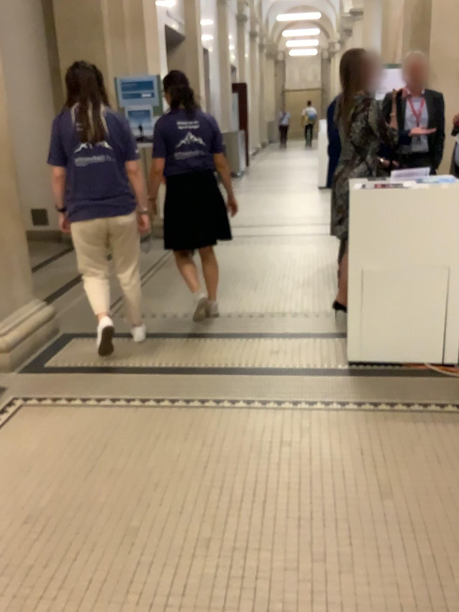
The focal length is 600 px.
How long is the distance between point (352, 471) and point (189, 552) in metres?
0.77

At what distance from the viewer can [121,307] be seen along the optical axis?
3997mm

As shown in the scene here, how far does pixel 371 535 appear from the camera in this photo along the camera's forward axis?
2043mm

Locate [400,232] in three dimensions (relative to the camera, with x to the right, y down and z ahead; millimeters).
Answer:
(911, -394, 3209)

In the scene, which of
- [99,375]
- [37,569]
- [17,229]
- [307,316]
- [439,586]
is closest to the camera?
[439,586]

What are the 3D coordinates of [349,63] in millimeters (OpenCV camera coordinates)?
(762, -1540, 3836)

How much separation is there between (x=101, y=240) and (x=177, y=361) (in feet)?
2.85

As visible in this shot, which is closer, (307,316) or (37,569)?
(37,569)

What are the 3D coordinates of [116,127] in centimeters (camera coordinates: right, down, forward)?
(-66, -103, 352)

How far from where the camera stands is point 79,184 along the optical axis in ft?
11.4

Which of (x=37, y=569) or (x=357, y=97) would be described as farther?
(x=357, y=97)

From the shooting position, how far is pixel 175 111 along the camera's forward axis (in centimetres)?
399

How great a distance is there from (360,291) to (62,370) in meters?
1.78

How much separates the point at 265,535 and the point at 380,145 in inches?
112

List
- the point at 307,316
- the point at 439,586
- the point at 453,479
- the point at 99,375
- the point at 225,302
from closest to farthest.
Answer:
the point at 439,586 < the point at 453,479 < the point at 99,375 < the point at 307,316 < the point at 225,302

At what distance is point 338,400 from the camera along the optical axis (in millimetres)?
3025

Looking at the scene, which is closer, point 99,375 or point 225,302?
point 99,375

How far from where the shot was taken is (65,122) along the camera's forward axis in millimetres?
3418

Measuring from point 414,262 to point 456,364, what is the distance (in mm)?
637

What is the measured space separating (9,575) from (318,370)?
1.94m

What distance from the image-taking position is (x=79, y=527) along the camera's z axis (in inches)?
85.3

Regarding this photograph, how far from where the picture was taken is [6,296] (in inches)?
145

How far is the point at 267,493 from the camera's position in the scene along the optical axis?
2.30 m
